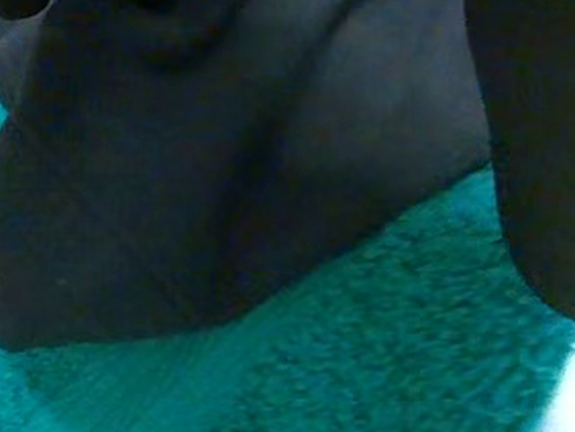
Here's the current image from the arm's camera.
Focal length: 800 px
Let me know the depth of the spot at <321, 198>. Use m. A rough figure will do.
0.16 m
Compute the depth of the spot at <94, 135> in camera coordinates. Use m. A rough figure will do.
0.16 m
Can you tell how far the spot at <280, 113> is from the camera? Use m. A rough figure will do.
0.16 m
Find the distance between the spot at <137, 121> and the camera. Use m. A rough figure will do.
0.16 m
